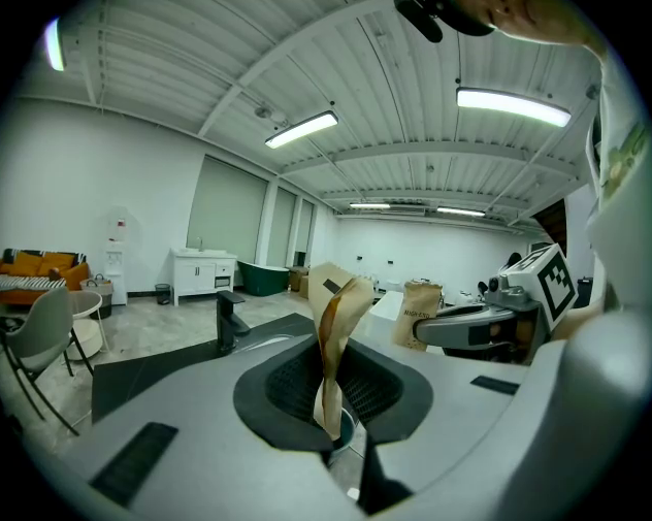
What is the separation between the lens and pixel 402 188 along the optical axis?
3707 mm

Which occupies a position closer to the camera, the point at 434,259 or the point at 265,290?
the point at 265,290

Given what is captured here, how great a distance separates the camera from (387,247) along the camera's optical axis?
5337 mm

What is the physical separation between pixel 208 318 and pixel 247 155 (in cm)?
316.9

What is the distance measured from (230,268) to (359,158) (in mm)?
3102

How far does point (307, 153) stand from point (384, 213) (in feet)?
10.86

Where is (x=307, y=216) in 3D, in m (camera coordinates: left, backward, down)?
(0.612, -5.150, -1.504)

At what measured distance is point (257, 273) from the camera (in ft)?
9.82

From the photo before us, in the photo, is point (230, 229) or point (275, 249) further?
point (275, 249)

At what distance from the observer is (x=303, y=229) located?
5.10 metres

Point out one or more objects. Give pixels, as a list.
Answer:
- cup [343, 429]

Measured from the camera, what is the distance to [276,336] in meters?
0.57

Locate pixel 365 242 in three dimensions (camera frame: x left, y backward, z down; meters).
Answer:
(-1.482, -5.698, -0.657)

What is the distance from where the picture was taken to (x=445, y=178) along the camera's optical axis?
2693 millimetres

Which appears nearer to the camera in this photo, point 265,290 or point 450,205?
point 265,290

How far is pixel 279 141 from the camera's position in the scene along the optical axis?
6.569 ft

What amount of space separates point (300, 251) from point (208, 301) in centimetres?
322.9

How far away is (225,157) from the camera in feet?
8.39
